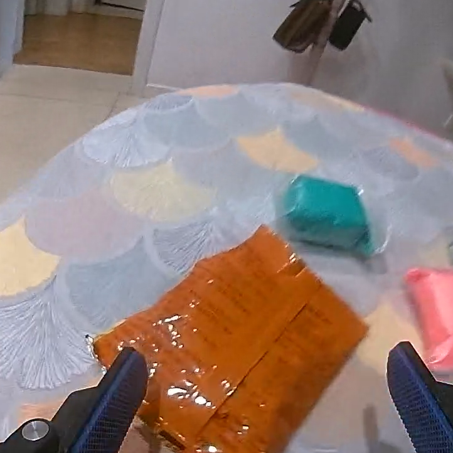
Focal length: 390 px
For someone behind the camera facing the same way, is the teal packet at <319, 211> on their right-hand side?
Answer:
yes
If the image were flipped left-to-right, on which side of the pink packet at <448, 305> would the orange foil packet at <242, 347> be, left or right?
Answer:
right
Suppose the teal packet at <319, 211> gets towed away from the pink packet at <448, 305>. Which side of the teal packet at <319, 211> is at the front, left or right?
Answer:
left
